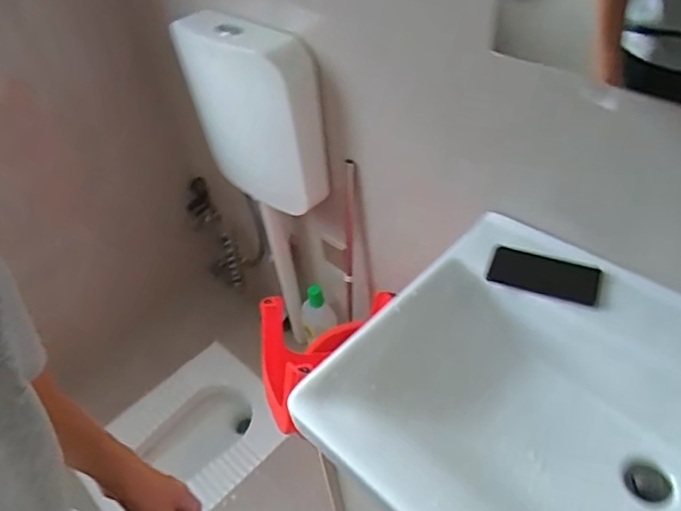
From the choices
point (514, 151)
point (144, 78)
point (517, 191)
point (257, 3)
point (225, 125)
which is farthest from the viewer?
point (144, 78)

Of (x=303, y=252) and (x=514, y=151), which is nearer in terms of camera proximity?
(x=514, y=151)

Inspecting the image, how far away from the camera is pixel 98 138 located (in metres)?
2.152

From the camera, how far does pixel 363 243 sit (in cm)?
130.5

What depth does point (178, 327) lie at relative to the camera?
200.4 centimetres

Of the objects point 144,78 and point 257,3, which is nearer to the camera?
point 257,3

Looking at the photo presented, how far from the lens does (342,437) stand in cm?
69.0

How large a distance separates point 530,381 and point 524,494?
0.542ft

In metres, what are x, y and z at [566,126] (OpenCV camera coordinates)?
(0.319, -0.182, 0.762)

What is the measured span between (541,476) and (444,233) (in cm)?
54.0

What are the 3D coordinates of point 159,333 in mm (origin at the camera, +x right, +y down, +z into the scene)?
(-670, 288, 1996)

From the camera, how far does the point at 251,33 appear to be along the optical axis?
1161 mm

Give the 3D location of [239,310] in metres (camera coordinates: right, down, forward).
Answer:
(-0.362, 0.199, 1.930)

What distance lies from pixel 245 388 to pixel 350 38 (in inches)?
47.33

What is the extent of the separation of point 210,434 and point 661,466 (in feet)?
4.664

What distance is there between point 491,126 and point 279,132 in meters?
0.453

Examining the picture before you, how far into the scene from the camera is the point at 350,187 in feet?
4.071

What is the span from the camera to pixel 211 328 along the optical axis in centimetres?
196.6

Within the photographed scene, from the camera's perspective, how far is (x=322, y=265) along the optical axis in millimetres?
1549

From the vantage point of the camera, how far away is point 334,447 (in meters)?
0.674

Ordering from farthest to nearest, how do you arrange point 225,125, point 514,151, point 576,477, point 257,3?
point 257,3, point 225,125, point 514,151, point 576,477

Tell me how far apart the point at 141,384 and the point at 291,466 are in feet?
2.396

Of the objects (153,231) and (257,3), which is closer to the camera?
(257,3)
